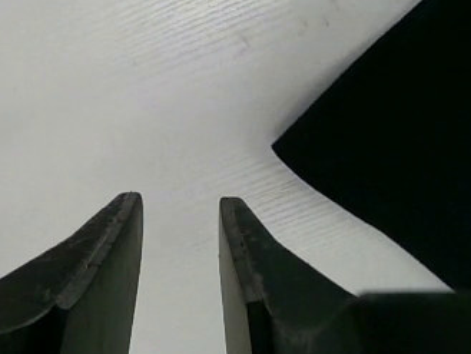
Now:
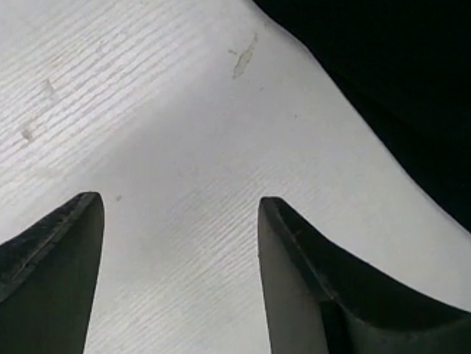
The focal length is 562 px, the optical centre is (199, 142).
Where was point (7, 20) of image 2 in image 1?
out of view
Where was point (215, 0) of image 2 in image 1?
out of view
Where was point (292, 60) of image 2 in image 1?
out of view
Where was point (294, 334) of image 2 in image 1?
on the gripper
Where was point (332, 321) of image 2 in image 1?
on the gripper
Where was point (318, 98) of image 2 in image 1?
out of view
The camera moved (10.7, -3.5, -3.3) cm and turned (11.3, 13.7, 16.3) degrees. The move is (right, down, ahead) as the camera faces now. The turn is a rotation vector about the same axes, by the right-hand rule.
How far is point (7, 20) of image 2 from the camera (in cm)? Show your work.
Match in image 1: out of view, so can't triangulate
Depth ≈ 31.0 cm
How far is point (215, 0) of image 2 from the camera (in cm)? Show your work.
Match in image 1: out of view, so can't triangulate
Depth ≈ 32.1 cm
